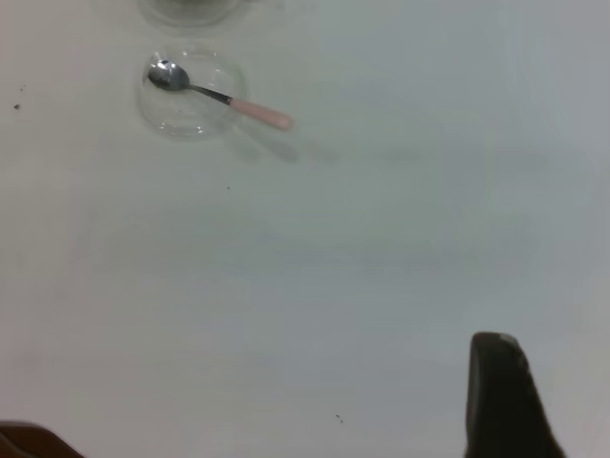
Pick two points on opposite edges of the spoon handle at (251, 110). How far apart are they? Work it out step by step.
Real span ≈ 9.2 cm
Opposite edges: (189, 88), (292, 125)
Apparent span = √((292 - 189)² + (125 - 88)²) = 109 px
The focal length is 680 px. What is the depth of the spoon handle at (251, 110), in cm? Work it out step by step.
Depth = focal length · real span / apparent span = 680 · 9.2 / 109 = 57.4 cm
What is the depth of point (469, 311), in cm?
48.4
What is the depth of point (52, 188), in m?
0.512
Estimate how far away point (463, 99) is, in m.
0.567
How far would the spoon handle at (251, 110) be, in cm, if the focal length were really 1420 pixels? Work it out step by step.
Depth = focal length · real span / apparent span = 1420 · 9.2 / 109 = 119.9 cm
